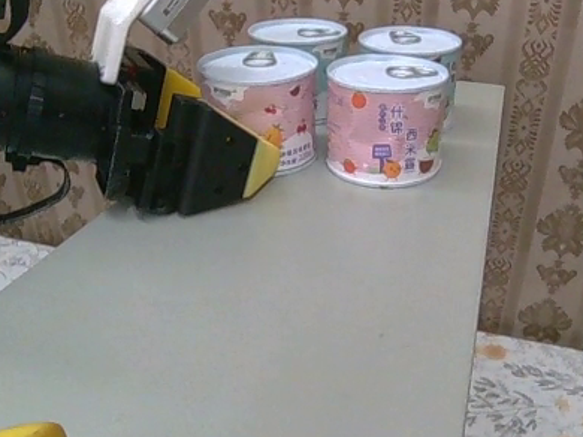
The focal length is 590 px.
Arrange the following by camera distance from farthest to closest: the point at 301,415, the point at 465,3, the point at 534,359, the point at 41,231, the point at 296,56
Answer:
the point at 41,231 > the point at 534,359 > the point at 465,3 > the point at 296,56 > the point at 301,415

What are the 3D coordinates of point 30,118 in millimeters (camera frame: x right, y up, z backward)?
(-123, 47, -292)

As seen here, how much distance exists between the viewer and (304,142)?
372 millimetres

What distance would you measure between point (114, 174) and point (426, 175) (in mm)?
180

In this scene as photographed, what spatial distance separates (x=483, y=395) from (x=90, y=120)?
539mm

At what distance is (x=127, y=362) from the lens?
9.11 inches

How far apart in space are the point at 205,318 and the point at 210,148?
10.1 cm

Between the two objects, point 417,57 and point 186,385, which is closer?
point 186,385

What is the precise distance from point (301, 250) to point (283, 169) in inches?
3.50

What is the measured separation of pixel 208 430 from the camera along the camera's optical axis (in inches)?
7.90

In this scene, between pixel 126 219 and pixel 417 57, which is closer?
pixel 126 219

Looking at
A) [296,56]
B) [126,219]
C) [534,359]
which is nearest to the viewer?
[126,219]

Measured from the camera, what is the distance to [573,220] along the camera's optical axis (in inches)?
25.82

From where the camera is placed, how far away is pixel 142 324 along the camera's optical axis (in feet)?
0.824

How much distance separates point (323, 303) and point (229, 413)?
0.070m

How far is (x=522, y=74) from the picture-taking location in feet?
1.977

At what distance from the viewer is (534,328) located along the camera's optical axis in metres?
0.743

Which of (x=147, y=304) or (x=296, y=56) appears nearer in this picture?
(x=147, y=304)

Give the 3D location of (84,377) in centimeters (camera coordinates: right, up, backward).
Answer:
(-7.6, -5.9, -22.5)

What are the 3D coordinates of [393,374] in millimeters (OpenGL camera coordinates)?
(39, -59, -218)

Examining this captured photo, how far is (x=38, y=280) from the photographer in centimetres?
28.1

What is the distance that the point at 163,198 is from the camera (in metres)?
0.326

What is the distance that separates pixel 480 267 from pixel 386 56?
171mm
